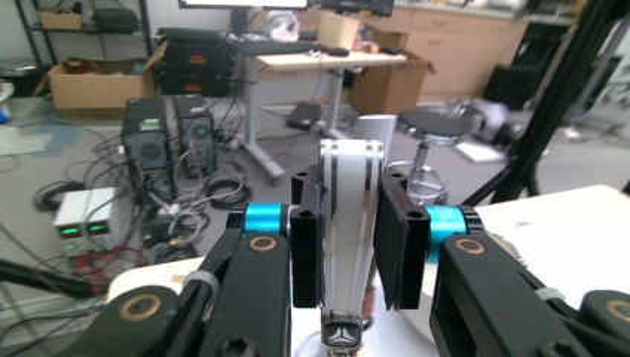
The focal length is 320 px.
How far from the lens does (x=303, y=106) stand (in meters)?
2.560

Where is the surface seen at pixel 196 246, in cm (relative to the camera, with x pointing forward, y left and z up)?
(127.6, 46.9, -27.0)

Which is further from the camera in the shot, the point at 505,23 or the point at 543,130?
the point at 505,23

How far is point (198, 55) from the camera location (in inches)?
96.50

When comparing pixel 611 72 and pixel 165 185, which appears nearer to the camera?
pixel 165 185

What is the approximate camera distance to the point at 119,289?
381 millimetres

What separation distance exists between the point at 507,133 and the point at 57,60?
130.48 inches

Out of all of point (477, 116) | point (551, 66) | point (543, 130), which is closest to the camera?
point (543, 130)

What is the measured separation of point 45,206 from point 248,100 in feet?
3.390

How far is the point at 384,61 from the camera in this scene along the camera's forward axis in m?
1.589

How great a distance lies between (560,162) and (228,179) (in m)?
2.347

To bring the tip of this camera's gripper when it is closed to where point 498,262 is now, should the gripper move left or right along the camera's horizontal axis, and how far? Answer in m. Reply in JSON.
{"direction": "right", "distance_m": 0.027}

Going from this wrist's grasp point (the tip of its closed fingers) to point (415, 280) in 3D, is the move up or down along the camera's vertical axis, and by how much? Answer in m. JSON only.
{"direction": "down", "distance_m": 0.019}

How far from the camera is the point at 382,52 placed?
1.706m

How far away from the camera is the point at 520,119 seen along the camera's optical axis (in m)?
3.021

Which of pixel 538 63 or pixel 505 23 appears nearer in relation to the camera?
pixel 505 23

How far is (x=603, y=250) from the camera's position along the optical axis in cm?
51.2

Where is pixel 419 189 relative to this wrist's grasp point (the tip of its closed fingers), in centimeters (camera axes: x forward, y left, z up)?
(160.9, -54.9, -5.4)

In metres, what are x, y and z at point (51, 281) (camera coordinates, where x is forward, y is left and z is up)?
(0.967, 0.798, -0.314)

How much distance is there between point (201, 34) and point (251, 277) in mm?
2724

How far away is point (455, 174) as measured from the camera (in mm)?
1999

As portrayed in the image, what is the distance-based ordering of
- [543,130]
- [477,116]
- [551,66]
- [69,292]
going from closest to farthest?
[69,292]
[543,130]
[477,116]
[551,66]

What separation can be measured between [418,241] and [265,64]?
1.335m

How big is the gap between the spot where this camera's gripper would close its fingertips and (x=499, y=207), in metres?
0.607

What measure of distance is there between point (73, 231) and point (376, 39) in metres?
2.080

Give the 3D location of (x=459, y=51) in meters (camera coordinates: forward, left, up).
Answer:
(3.001, -1.354, 1.185)

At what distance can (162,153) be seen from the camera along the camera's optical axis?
1360 millimetres
